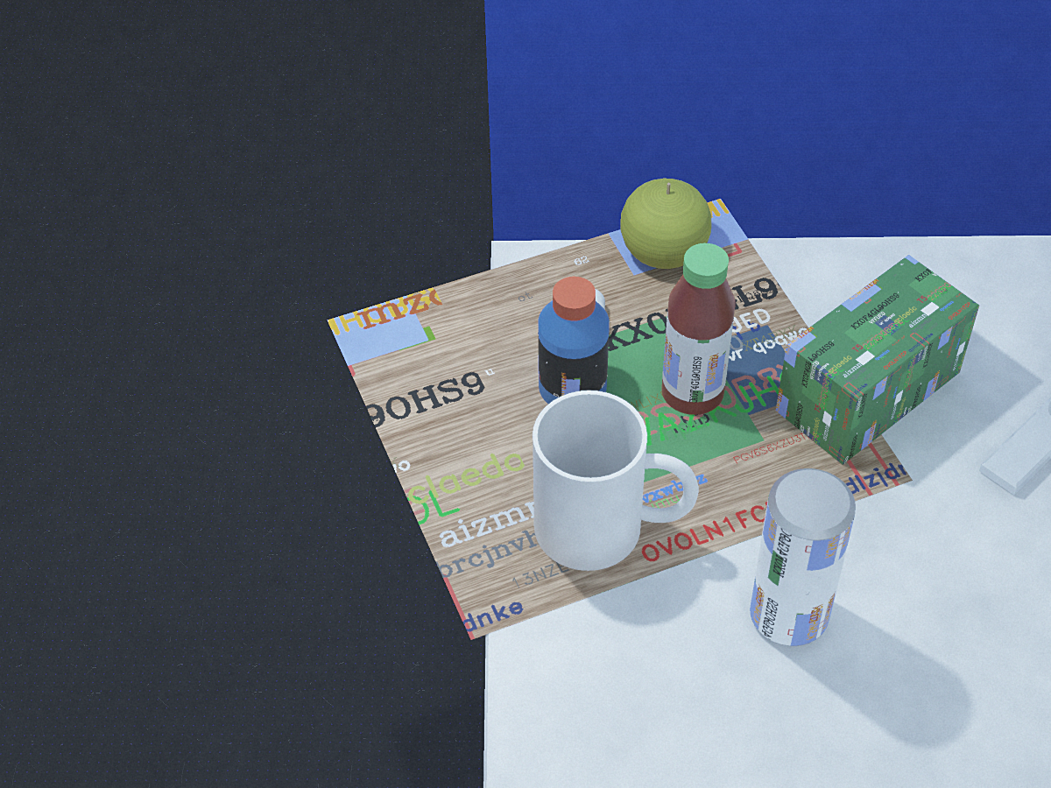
Query: At what distance from the camera does the bottle at (572, 341) appear in cm? Answer in JSON.
Result: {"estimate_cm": 119.6}
Query: At what distance from the camera does the can at (800, 556) appear in cm? Answer in JSON.
Result: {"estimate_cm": 104.3}
Query: At what distance from the camera does the mug at (596, 505) appear in cm? Answer in JSON.
Result: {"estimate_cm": 110.8}
